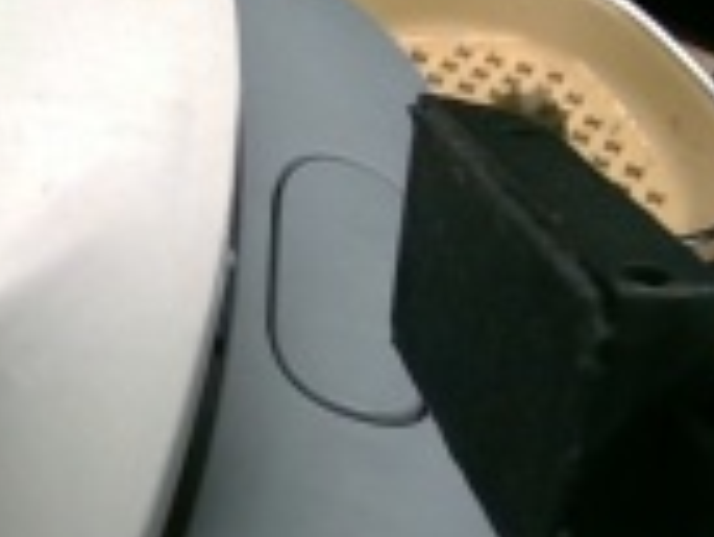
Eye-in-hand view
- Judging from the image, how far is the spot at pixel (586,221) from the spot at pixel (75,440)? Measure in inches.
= 2.3
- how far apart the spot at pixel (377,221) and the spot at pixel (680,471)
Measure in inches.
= 2.8
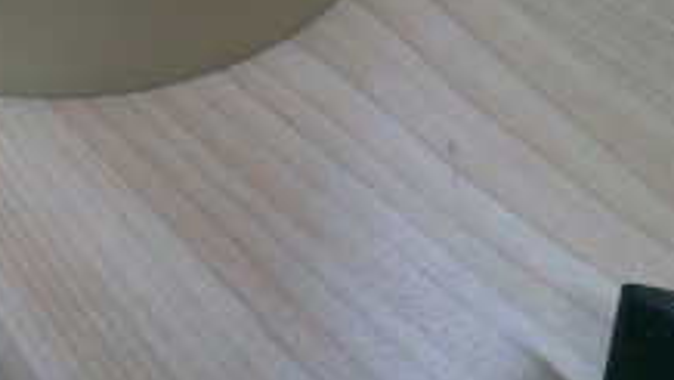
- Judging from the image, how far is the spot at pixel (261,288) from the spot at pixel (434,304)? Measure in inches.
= 1.1
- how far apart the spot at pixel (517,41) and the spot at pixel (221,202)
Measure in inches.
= 2.7
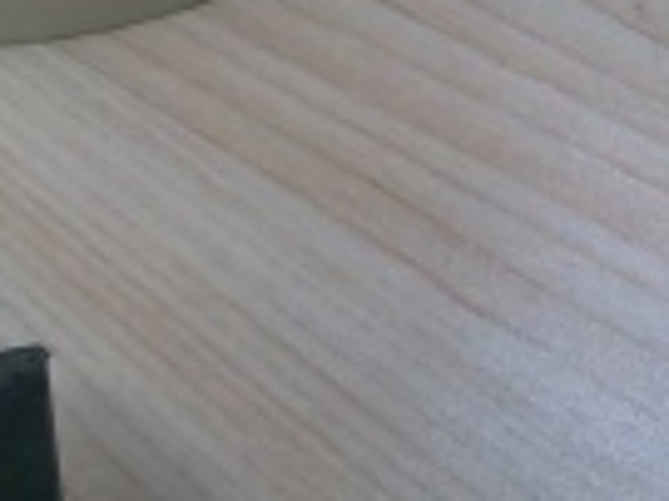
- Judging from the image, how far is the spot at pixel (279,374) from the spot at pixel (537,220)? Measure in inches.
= 1.3
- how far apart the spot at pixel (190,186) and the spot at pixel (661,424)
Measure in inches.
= 2.3
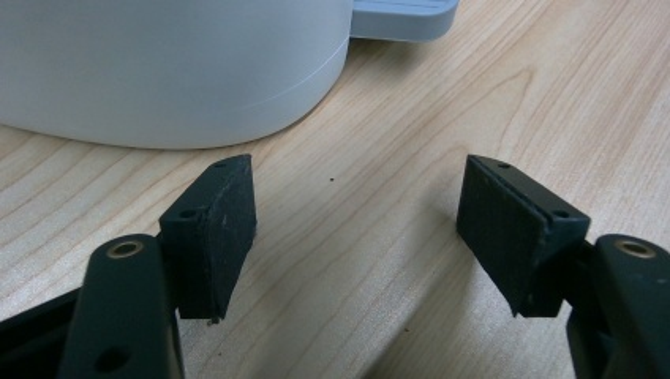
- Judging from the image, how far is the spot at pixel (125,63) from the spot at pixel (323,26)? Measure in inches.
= 2.0
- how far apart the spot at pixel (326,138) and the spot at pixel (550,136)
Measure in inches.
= 3.1
